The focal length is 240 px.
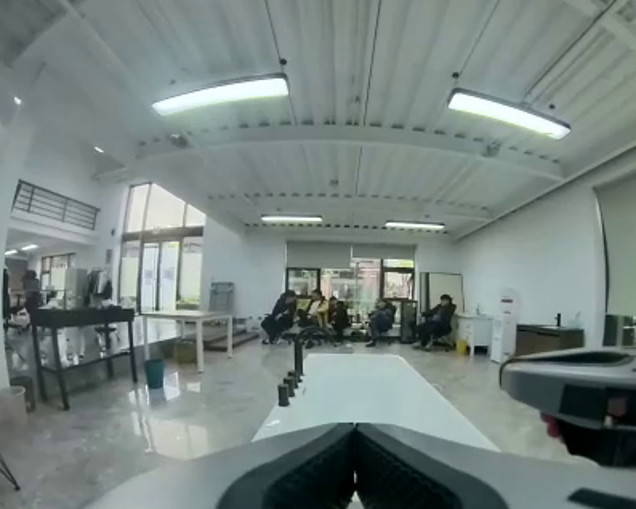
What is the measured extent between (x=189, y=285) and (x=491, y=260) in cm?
692.1

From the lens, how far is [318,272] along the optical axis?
5555 millimetres

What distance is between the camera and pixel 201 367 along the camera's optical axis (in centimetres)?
299.1

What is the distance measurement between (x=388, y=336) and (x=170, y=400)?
4824mm

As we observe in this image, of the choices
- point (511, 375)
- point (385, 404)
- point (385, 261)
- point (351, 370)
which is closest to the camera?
point (511, 375)

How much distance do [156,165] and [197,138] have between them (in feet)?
3.299

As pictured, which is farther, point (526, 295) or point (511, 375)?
point (526, 295)

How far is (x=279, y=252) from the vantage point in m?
5.739

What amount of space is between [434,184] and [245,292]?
460.2 centimetres

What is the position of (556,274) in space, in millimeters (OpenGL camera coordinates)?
(3573, -134, -2639)

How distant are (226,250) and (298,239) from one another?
1.785 m

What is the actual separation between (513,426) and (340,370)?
172.1 centimetres

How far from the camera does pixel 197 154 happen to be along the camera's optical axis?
3345mm

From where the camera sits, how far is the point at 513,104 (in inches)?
60.78

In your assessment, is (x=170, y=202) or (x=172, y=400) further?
(x=170, y=202)

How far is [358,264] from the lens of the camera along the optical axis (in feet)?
17.997

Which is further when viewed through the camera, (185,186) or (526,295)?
(185,186)

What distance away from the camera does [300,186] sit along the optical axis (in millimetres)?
4356

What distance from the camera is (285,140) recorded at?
2745mm

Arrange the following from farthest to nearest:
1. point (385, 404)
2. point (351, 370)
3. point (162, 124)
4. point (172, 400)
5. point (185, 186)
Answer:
point (185, 186)
point (162, 124)
point (172, 400)
point (351, 370)
point (385, 404)

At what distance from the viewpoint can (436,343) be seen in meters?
4.798

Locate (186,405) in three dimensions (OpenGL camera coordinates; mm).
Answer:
(-1344, -1414, -1961)

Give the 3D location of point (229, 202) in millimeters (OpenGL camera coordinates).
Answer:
(-1799, 1090, -4961)
